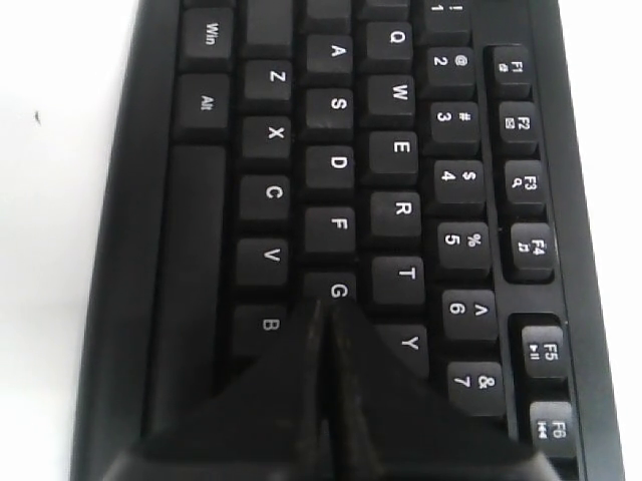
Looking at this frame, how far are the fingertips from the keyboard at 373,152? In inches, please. About 2.4 inches.
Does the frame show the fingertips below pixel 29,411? No.
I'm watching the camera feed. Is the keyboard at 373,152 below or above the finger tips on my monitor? Above.
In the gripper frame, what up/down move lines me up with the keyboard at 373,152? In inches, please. Up: 1.6 inches.
